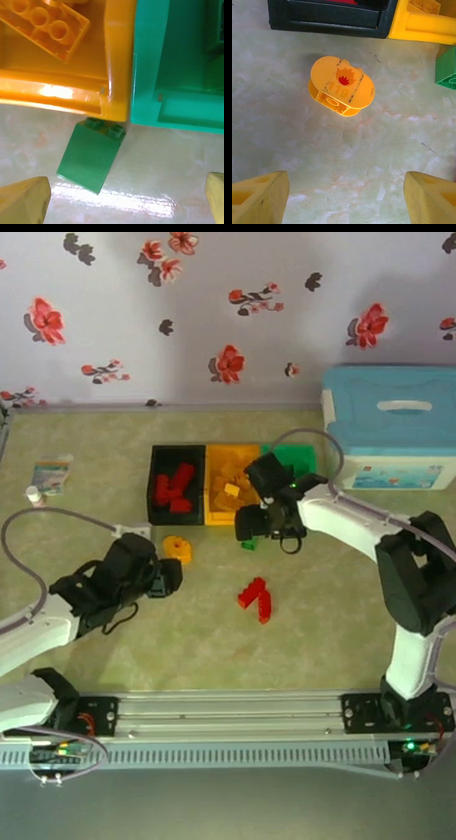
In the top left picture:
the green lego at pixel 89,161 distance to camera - 11.8 cm
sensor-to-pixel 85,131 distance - 11.7 cm
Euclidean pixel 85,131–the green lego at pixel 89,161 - 2.0 cm
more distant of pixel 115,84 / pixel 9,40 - pixel 9,40
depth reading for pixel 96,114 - 10.9 cm
